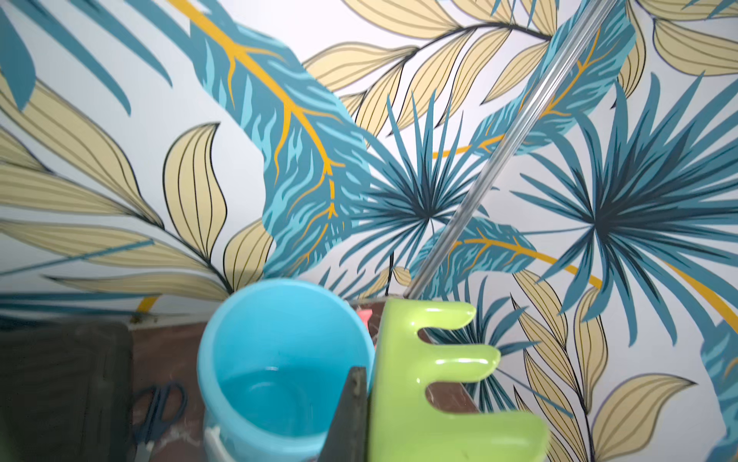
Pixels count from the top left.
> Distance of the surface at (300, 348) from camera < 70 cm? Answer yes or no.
yes
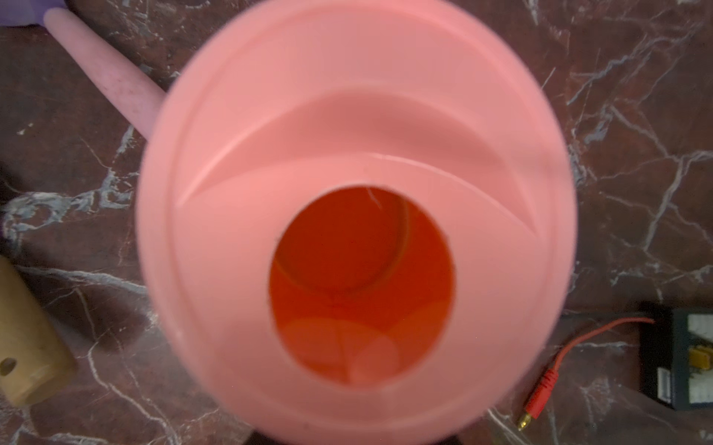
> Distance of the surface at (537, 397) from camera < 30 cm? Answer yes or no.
yes
